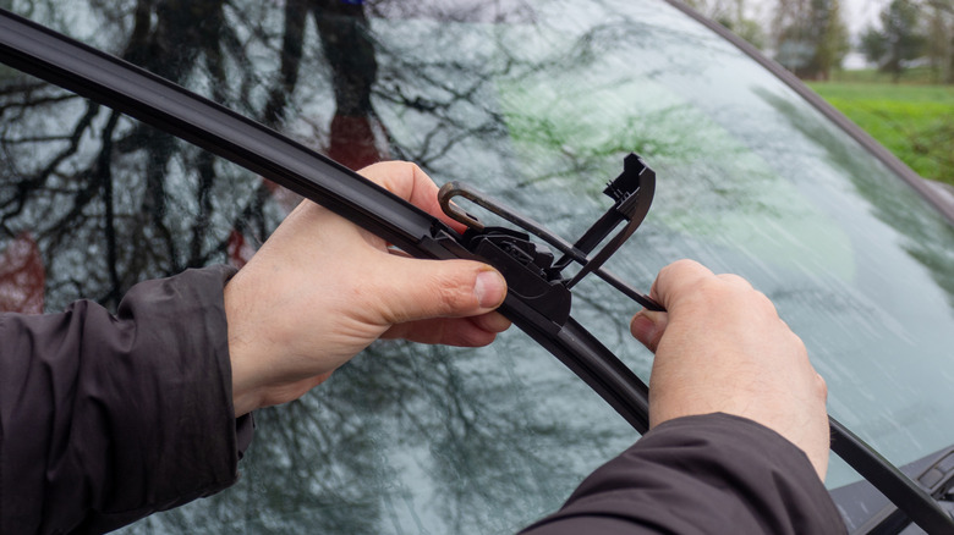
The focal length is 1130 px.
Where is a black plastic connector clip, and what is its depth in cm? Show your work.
Position in the image: (538, 259)
Edge pixels: (470, 249), (639, 225)
Size in the image = sqrt((639 - 470)**2 + (249 - 225)**2) = 171 px
Physical size ~ 7.8 cm
Distance = focal length * physical size / size in the image = 1130 * 7.8 / 171 = 51.5 cm
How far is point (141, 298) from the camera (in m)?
0.516
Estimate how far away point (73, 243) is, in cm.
59.7
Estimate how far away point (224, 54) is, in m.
0.682
